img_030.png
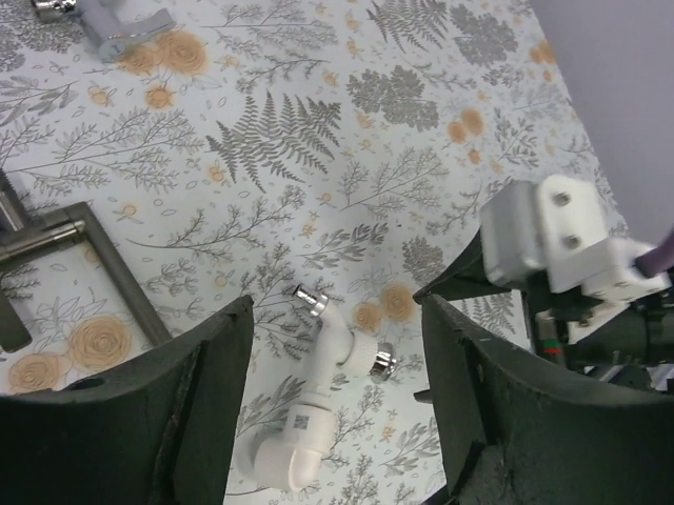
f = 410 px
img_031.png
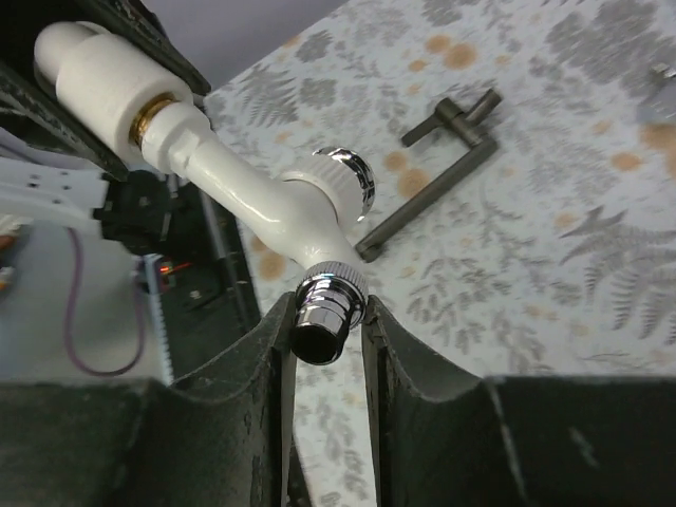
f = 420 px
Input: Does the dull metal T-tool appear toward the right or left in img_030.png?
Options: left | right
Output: left
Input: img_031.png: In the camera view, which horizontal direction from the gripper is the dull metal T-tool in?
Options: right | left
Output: right
